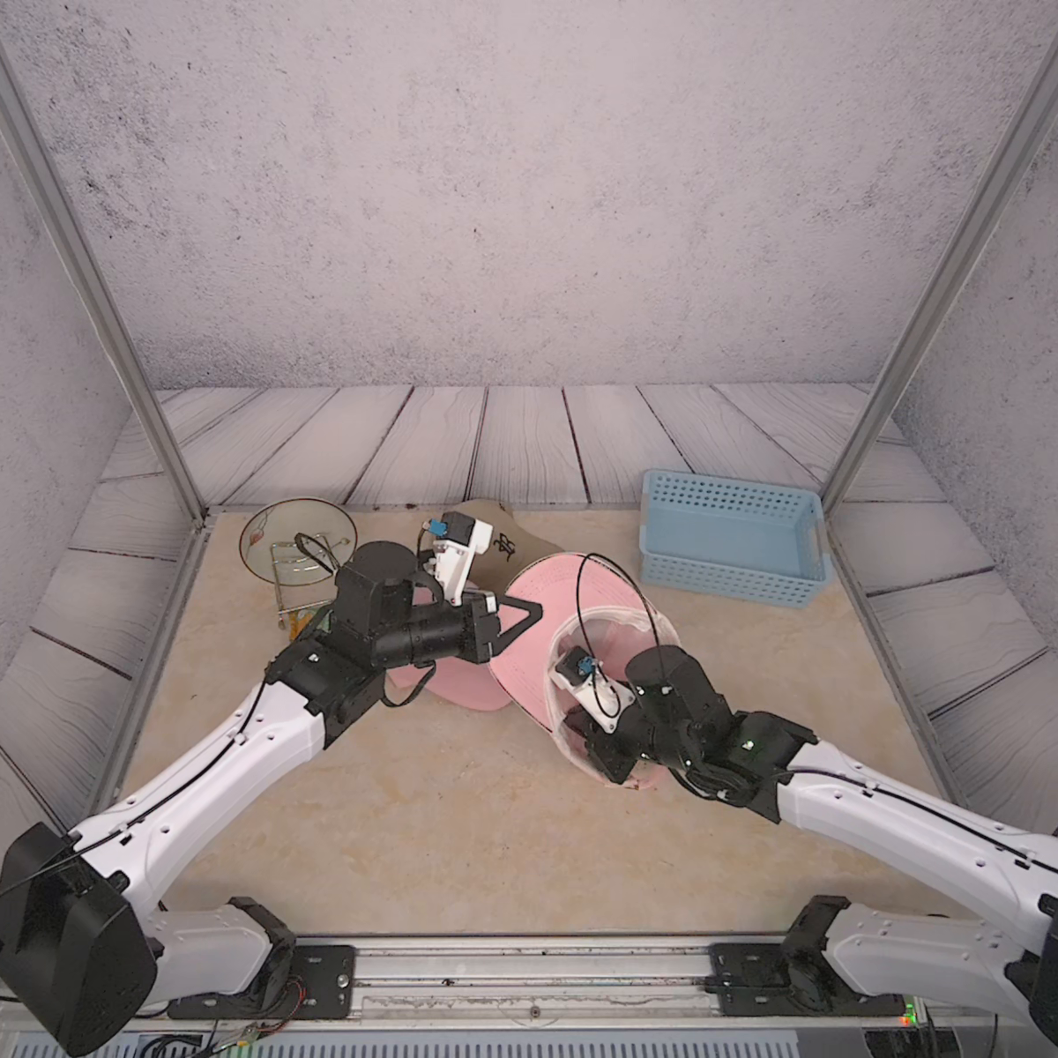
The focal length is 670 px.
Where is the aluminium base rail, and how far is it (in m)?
(319, 996), 0.732 m
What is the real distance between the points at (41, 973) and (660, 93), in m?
1.008
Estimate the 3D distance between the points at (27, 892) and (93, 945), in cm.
6.0
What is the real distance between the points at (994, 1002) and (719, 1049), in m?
0.316
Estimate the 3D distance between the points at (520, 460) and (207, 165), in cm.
63.0
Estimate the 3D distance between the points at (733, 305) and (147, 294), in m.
0.848
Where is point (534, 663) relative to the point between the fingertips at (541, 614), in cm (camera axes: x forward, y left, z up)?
0.1, 0.7, -5.1
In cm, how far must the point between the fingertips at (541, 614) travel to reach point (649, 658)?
12.2
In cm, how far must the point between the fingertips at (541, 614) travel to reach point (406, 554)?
18.5
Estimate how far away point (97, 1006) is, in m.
0.407
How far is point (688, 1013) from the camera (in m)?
0.736
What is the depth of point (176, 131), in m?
0.803
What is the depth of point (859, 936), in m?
0.611
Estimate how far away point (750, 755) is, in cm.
56.9
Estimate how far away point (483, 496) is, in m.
1.261
